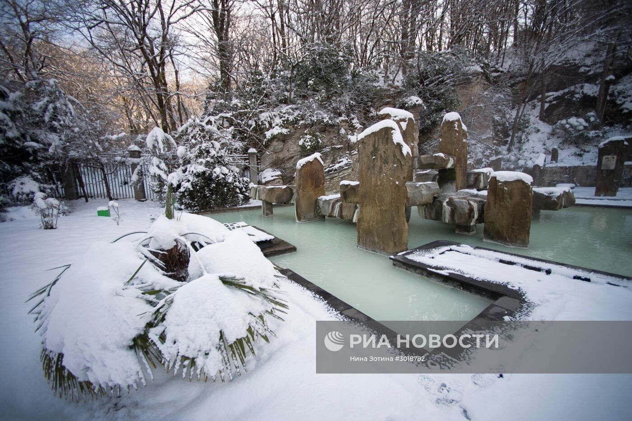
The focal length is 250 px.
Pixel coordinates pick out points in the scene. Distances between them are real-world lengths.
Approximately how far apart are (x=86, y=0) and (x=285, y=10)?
7.78 metres

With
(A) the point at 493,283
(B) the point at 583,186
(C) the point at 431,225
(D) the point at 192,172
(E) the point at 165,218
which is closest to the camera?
(E) the point at 165,218

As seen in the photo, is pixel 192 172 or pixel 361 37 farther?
pixel 361 37

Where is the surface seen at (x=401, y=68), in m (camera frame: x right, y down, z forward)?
(4.79, -7.93, 13.92)

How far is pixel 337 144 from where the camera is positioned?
11.7 metres

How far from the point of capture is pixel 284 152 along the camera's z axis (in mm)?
11391

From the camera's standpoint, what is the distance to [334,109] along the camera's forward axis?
11.7 metres

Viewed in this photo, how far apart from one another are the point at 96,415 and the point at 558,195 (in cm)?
594

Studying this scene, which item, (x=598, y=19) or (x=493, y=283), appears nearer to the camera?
(x=493, y=283)

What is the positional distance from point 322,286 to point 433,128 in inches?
471

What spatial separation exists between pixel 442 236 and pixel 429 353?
3120mm

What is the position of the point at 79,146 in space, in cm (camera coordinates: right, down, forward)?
(-725, -196, 762)

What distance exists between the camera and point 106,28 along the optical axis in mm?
8438

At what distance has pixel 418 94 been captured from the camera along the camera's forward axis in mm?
11883

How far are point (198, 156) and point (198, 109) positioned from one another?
34.0ft

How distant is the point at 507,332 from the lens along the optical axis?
1.48 m

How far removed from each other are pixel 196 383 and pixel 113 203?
6.01 metres

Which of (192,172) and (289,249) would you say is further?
(192,172)

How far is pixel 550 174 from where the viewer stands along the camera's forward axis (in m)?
9.86

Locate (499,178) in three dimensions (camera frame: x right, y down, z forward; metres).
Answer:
(2.52, -0.44, 3.43)

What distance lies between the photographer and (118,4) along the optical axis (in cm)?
827

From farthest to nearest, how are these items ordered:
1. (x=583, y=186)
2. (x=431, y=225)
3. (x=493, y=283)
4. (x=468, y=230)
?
(x=583, y=186) > (x=431, y=225) > (x=468, y=230) > (x=493, y=283)

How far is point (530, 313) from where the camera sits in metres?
1.65
